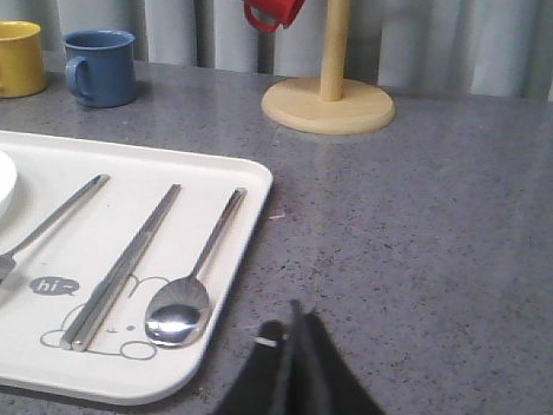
<question>Measure the straight-line distance from the spot at x=65, y=32 to the spot at x=18, y=356. Report lengths in centimetres. Roughly is fine.</question>
<answer>Close to 59 centimeters.</answer>
<question>distance camera the spot at x=242, y=71
Report lengths in centimetres. Roughly is fine.</question>
<answer>77 centimeters or so.</answer>
<question>Which is the more distant of the spot at x=281, y=107 and the spot at x=65, y=32?</question>
<answer>The spot at x=65, y=32, I'd say.</answer>
<question>Checking: how far is the spot at x=106, y=12 from the spot at x=276, y=165 (centimetres)? Roughly is fine.</question>
<answer>My estimate is 40 centimeters.</answer>
<question>Relative to the camera, is the spot at x=18, y=356 nearer than the spot at x=432, y=178? True or false?</question>
<answer>True.</answer>
<question>What's the z-distance of the spot at x=106, y=12 from the camera (centimetres)? Roughly is fine.</question>
<answer>It's 78 centimeters away.</answer>
<question>Looking at this photo, what's the depth of the spot at x=276, y=165 (centimetres)? Roughly is fine.</question>
<answer>It's 54 centimeters away.</answer>
